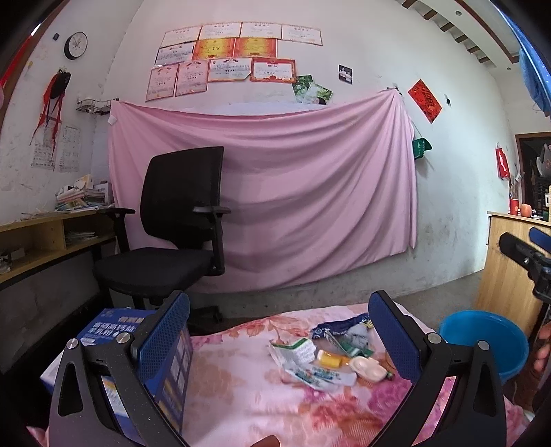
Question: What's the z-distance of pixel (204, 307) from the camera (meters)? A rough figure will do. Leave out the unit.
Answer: 1.12

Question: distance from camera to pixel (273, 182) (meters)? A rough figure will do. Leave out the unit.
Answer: 1.07

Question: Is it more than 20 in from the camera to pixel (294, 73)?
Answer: yes

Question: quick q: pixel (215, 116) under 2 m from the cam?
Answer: yes

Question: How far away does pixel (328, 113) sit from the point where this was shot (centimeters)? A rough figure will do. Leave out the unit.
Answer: 106

